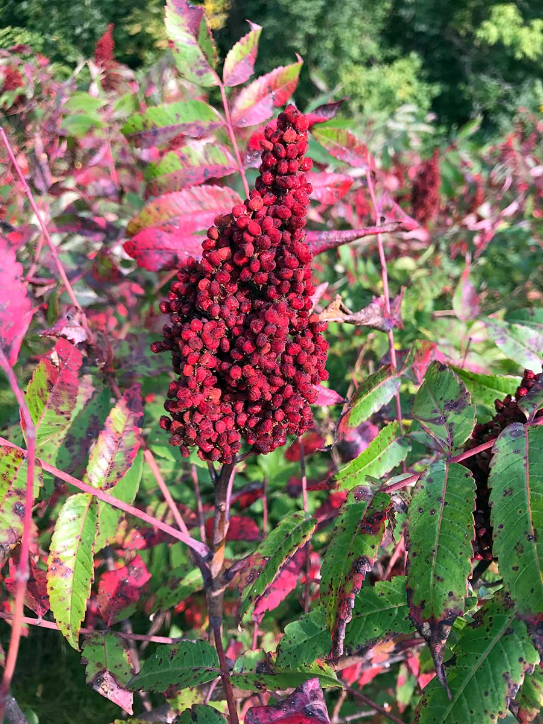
### Estimate the distance from the camera to the pink-red leaf at x=117, y=441. Reply in plain English.
It's roughly 30.8 centimeters from the lens.

### The thin twig at x=385, y=294 or the green leaflet at x=438, y=551, which one's closer? Reply in plain English.
Pretty sure it's the green leaflet.

### So which is further, the spot at pixel x=263, y=231 or the red leaflet at x=120, y=589? Reply in plain English.
The red leaflet at x=120, y=589 is farther.

### Depth of the spot at pixel x=452, y=598 from the viewer? Reply in plain English.
24.2 centimeters, roughly.

### For my depth test, please say which of the spot at pixel x=182, y=180 and the spot at pixel x=287, y=276 is the farther object. Reply in plain English.
The spot at pixel x=182, y=180 is the farther one.

### Length of the straight line joining the pink-red leaf at x=117, y=441 and the red leaflet at x=120, y=589? Reply in plain English.
My estimate is 8.5 centimeters.

